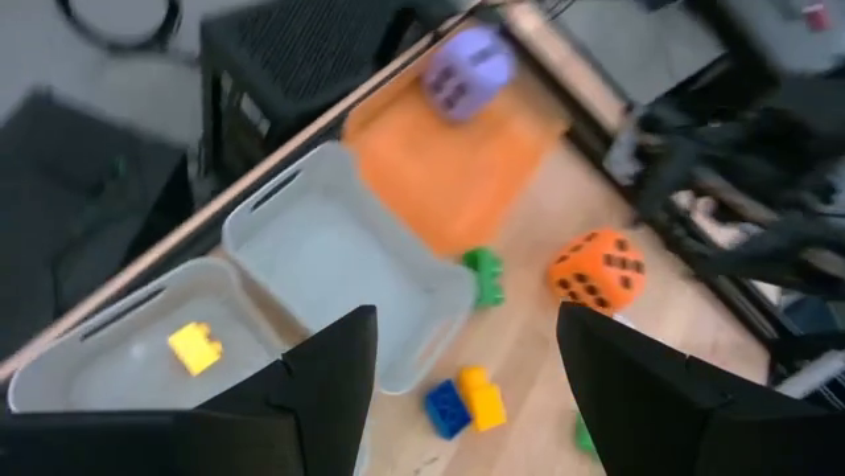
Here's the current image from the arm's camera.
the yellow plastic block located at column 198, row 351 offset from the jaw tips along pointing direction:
15.3 cm
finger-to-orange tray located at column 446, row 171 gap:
42.9 cm
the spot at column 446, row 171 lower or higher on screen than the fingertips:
higher
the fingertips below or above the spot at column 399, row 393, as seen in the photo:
above
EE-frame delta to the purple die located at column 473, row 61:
4.2 cm to the right, 8.3 cm up and 43.2 cm forward
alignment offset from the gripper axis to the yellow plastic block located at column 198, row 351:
16.7 cm to the left and 11.5 cm down
